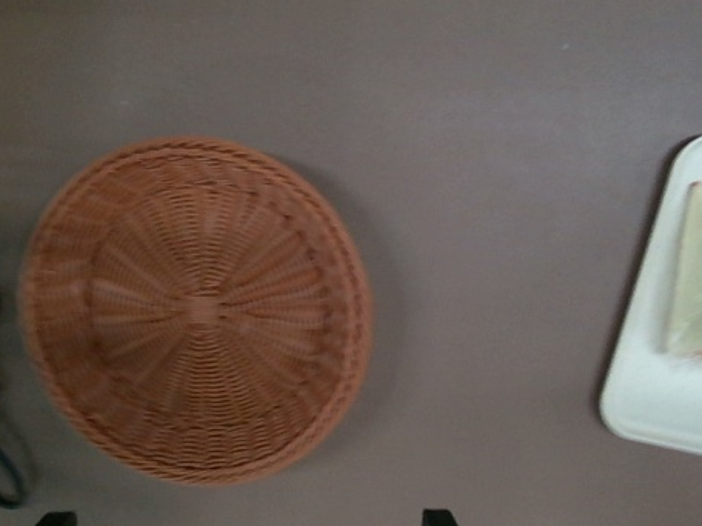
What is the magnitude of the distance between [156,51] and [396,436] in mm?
399

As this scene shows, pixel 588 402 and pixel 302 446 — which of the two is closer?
pixel 302 446

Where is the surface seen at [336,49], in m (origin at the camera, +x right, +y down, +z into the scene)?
(-0.012, -0.176, 0.498)

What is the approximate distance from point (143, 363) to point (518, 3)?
442mm

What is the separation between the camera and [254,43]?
501mm

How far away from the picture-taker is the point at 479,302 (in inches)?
20.57

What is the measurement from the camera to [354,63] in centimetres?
49.9

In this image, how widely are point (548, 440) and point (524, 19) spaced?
36.2 cm

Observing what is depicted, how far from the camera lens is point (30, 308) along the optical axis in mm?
490

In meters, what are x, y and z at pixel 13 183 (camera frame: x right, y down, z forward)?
(-0.306, -0.072, 0.530)

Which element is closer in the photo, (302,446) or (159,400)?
(302,446)

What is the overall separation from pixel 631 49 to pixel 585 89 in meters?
0.046

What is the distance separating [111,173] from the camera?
0.470 m

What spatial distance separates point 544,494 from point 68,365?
17.45 inches

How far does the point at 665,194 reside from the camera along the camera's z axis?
19.58 inches

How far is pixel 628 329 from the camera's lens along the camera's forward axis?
1.694 ft

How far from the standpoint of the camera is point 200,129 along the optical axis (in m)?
0.514

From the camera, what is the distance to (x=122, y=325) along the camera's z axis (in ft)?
1.739

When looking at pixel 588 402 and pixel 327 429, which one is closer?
pixel 327 429

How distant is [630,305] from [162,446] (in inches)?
16.72

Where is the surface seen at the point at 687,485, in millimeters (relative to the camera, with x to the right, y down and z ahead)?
(302, 200, 536)
